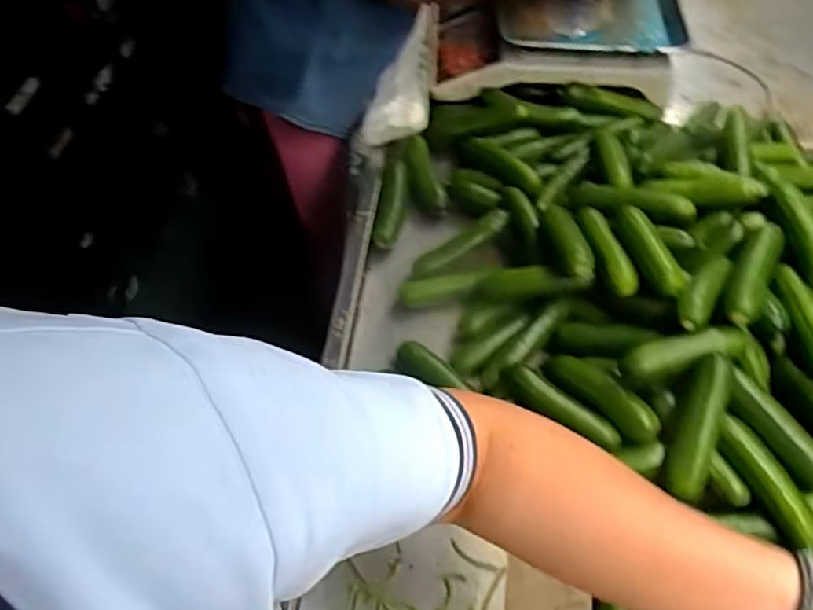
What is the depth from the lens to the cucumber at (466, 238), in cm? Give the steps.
Edge pixels: (412, 276), (508, 213)
True size across the view ≈ 12.5 cm
Size in the image = √((508 − 412)² + (276 − 213)²) = 115 px
Focal length ≈ 630 px
Depth = focal length × true size ÷ size in the image = 630 × 12.5 ÷ 115 = 68.5 cm
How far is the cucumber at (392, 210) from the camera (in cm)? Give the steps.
Edge pixels: (400, 157), (382, 251)
True size across the view ≈ 10.9 cm
Size in the image = √((400 − 382)² + (251 − 157)²) = 96 px
Depth = focal length × true size ÷ size in the image = 630 × 10.9 ÷ 96 = 71.5 cm
